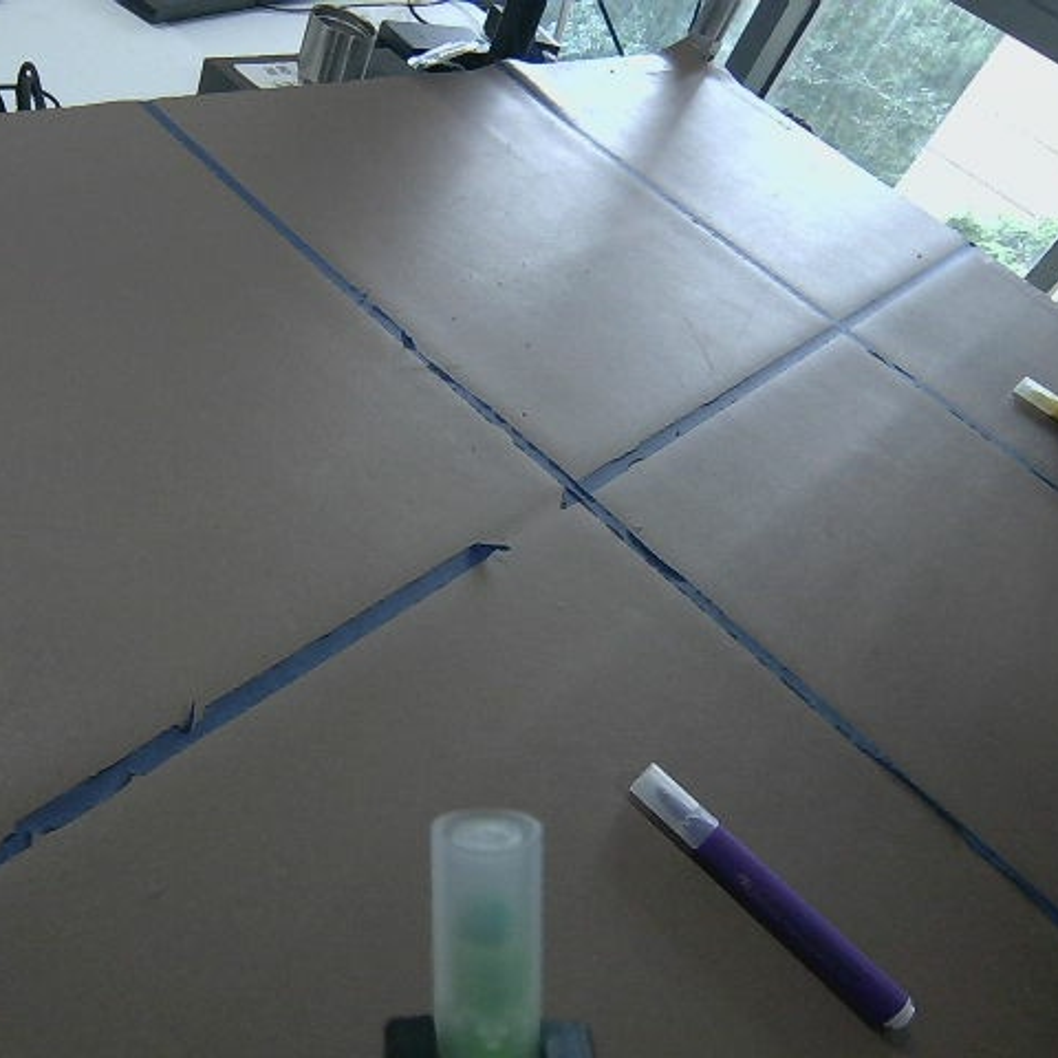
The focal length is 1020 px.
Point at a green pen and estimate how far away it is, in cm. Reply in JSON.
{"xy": [486, 929], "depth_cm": 16.1}
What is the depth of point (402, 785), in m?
0.39
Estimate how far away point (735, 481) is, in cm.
62.1
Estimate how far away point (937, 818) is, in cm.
48.4
